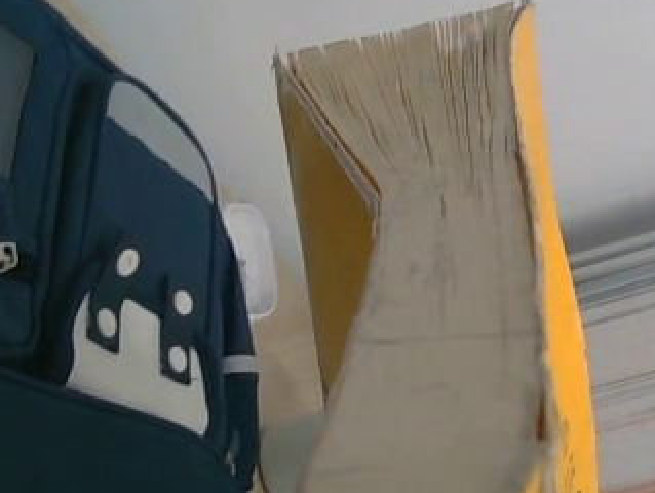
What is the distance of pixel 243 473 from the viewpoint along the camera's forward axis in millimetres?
502

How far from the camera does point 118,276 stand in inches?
16.20

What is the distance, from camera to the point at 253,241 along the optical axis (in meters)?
0.66

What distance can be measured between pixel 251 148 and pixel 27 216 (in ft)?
1.30

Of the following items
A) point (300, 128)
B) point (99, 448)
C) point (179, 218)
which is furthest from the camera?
point (179, 218)

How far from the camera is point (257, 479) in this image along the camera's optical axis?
63.4cm

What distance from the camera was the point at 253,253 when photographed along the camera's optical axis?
66.0 centimetres

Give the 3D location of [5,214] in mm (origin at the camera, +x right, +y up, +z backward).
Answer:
(-132, 13, -354)

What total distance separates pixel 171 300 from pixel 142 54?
0.28 m

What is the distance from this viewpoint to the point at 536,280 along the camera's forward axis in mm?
66

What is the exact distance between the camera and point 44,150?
390mm

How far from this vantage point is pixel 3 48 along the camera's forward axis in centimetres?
37.5

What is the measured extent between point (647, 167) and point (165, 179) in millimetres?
530

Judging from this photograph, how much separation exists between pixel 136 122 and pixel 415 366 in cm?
41.4

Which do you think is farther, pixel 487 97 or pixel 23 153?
pixel 23 153

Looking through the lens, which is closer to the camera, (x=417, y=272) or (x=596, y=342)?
(x=417, y=272)

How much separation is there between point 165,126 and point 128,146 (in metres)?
0.05

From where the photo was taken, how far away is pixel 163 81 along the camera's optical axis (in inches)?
27.10

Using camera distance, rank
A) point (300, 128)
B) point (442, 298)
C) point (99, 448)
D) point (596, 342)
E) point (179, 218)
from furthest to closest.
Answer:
point (596, 342), point (179, 218), point (99, 448), point (300, 128), point (442, 298)

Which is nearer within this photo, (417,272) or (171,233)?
(417,272)

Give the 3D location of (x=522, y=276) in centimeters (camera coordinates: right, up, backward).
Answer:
(1.6, -0.3, -6.6)

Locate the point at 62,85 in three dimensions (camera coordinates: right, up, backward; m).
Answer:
(-0.127, 0.078, -0.409)

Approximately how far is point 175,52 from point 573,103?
350 millimetres
